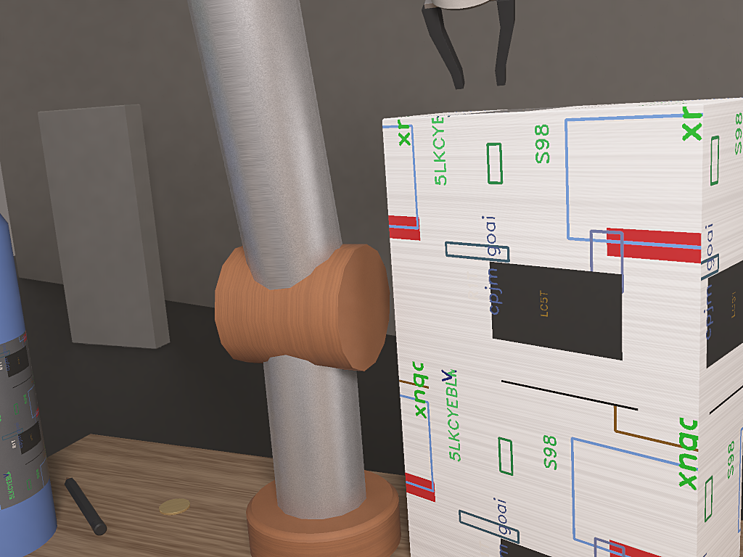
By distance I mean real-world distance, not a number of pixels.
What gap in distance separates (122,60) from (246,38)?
3959 mm

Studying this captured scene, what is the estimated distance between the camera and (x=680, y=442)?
1.309 ft

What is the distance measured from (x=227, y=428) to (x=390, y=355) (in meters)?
0.80

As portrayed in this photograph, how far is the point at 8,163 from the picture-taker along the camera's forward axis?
197.42 inches

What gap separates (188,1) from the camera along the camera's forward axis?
463mm

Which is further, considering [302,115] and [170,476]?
[170,476]

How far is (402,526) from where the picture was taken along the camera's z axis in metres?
0.60

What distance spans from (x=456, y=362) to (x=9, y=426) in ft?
1.05

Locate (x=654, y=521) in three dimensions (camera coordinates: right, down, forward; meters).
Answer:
(0.142, 0.122, 0.417)

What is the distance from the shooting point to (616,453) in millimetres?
424

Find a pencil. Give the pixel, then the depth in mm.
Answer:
(85, 507), 642 mm

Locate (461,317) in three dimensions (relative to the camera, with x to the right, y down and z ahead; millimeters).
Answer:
(52, 22, 475)

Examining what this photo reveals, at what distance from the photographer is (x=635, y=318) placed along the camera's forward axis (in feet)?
1.32

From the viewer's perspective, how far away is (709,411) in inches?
15.73

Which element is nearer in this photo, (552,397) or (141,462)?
(552,397)

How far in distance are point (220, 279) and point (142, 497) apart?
0.24 m

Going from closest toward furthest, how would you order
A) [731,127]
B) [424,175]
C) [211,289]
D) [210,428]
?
[731,127] < [424,175] < [210,428] < [211,289]

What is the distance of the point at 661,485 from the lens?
1.347 feet
